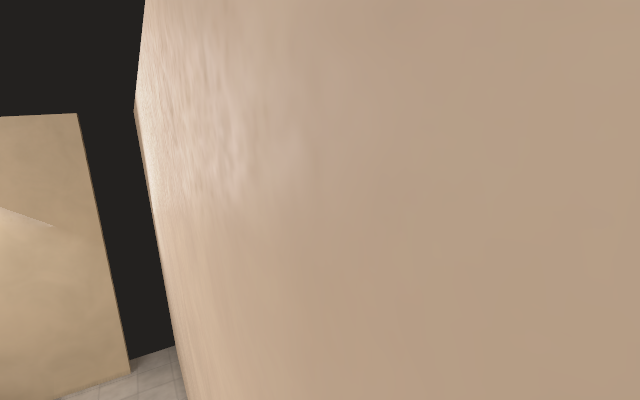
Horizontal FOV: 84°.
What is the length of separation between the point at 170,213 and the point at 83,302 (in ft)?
8.611

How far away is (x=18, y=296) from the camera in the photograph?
290.3 cm

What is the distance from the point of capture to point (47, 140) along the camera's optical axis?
286.3cm

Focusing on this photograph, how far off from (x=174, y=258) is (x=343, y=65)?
141.2 cm

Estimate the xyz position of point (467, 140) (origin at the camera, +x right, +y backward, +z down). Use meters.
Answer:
(0.042, -0.101, -0.017)

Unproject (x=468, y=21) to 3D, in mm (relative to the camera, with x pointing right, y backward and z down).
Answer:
(39, -95, -47)

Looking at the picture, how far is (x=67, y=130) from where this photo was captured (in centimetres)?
291.5

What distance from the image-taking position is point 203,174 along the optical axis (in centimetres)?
49.8

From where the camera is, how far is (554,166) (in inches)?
3.21

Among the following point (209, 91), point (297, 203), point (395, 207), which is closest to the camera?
point (395, 207)

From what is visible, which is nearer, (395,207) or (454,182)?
(454,182)

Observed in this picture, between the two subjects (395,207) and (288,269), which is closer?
(395,207)

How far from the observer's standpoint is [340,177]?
0.549ft

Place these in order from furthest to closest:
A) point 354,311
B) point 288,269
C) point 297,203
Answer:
1. point 288,269
2. point 297,203
3. point 354,311

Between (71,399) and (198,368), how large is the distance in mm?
2795

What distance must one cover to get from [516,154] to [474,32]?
0.034m

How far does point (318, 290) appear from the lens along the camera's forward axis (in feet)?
0.694

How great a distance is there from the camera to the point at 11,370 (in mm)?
2943

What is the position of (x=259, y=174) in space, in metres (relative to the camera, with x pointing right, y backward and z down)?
(-0.046, -0.275, -0.020)

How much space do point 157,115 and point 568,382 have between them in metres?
1.098

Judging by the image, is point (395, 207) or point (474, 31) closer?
point (474, 31)

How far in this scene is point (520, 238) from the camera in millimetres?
92

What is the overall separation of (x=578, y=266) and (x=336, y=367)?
6.23 inches
